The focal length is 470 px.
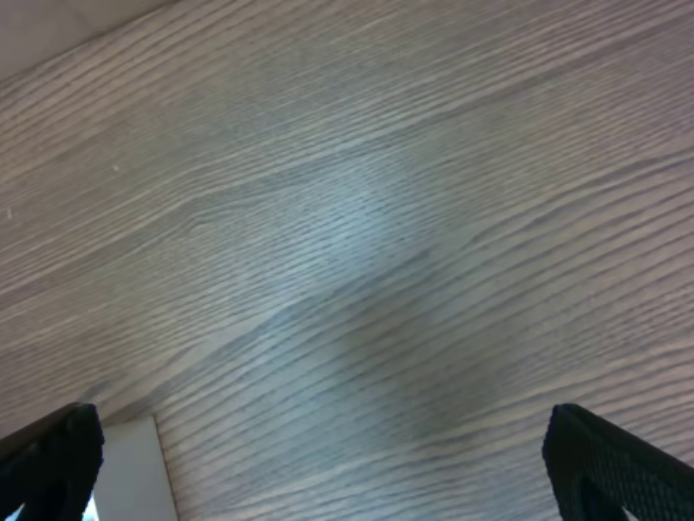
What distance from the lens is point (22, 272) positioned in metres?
0.35

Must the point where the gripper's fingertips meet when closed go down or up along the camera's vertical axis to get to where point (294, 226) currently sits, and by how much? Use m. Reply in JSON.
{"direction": "up", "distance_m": 0.059}

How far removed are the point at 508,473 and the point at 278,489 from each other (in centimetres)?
16.3

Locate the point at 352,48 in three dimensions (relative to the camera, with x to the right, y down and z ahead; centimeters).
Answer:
(0.3, -15.8, 34.8)

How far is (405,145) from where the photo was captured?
344mm

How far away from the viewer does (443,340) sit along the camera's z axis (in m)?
0.34

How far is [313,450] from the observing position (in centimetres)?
33.7

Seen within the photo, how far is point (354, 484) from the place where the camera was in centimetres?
33.5

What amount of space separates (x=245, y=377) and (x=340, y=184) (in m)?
0.16

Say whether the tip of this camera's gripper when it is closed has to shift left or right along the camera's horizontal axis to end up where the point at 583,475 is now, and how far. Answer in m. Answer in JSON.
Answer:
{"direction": "right", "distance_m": 0.048}

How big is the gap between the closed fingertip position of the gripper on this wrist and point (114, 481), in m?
0.24

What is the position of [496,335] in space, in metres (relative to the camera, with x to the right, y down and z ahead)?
(0.104, 0.052, 0.337)

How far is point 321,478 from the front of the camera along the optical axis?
0.34 meters

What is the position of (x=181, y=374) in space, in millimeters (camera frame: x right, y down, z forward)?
(-124, 85, 342)

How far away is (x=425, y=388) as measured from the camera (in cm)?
33.7

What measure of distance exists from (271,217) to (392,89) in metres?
0.13

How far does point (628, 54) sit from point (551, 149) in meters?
0.09

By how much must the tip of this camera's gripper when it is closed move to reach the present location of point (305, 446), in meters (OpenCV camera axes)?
(-0.023, 0.100, 0.243)

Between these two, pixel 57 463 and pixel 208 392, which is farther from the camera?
pixel 208 392

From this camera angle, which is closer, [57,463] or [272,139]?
[57,463]

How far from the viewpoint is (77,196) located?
350 mm

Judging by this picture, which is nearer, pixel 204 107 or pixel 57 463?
pixel 57 463

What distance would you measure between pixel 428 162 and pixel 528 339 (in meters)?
0.14

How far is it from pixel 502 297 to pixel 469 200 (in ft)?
0.24

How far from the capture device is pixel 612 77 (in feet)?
1.12
